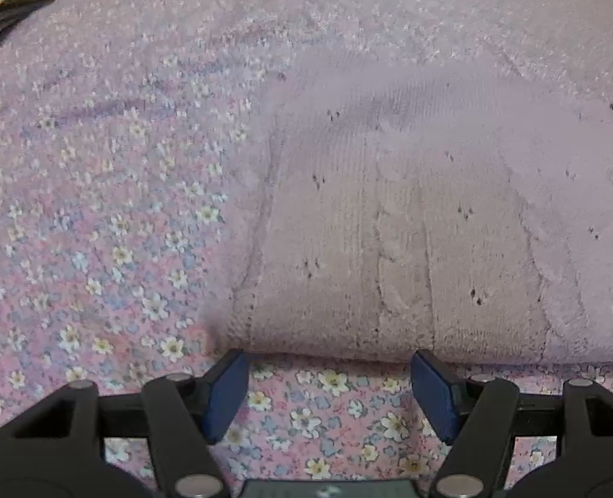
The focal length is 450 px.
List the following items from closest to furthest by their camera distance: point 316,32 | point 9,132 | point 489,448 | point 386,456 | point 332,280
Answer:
point 489,448 → point 386,456 → point 332,280 → point 9,132 → point 316,32

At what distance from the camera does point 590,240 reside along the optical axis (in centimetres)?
21.5

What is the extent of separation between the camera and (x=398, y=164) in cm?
23.2

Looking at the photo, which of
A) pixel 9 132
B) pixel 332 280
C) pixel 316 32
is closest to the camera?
pixel 332 280

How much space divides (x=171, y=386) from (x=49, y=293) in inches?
5.04

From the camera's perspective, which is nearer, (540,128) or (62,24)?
(540,128)

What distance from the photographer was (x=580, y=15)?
1.650 ft

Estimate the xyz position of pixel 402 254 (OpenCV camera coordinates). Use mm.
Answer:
(42, 2, 191)

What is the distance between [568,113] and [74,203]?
364 mm

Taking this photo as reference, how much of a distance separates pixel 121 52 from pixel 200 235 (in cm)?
21.3

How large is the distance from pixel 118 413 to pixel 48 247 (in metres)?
0.15

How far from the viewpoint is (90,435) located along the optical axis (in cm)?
7.1

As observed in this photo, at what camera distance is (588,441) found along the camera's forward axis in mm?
63

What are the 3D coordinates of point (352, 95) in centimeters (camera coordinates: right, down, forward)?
(3.0, -10.1, 28.1)

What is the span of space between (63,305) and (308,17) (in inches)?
12.72

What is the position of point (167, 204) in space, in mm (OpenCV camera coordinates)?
(-72, -23, 223)

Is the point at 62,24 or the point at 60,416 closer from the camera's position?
the point at 60,416

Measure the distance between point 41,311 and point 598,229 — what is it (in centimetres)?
30.0

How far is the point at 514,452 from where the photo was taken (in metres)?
0.15

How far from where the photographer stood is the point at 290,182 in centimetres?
21.1

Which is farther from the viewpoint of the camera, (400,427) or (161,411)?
(400,427)

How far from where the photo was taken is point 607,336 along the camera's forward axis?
0.565ft

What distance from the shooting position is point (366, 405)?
0.550 feet
